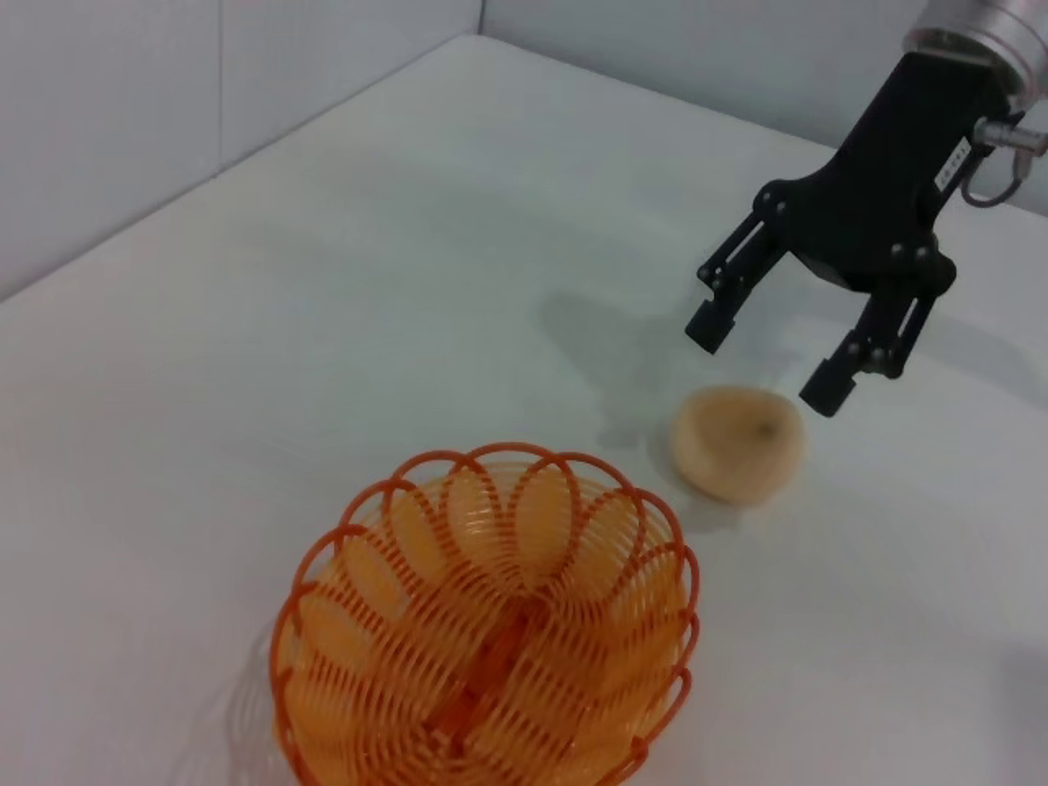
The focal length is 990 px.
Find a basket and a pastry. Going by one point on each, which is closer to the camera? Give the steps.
Basket: at (493, 639), depth ≈ 39.6 cm
Pastry: at (740, 442), depth ≈ 50.0 cm
Compare the depths: 39.6 < 50.0
Closer to the camera: basket
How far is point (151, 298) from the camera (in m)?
0.522
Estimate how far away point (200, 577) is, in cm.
39.0
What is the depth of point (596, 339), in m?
0.573
